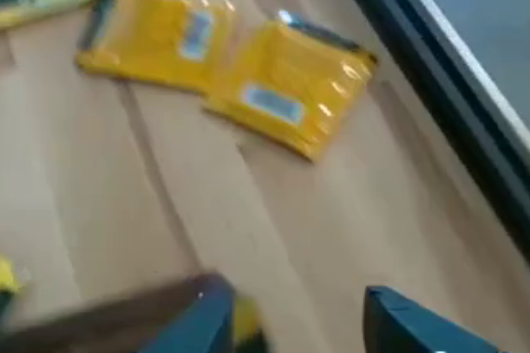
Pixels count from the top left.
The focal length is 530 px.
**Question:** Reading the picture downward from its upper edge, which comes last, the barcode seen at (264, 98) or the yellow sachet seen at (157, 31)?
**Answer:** the barcode

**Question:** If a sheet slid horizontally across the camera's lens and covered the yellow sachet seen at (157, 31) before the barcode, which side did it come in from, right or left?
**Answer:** left

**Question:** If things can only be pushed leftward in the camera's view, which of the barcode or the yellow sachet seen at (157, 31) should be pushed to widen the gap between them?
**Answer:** the yellow sachet

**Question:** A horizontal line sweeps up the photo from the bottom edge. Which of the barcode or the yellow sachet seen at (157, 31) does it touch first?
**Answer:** the barcode

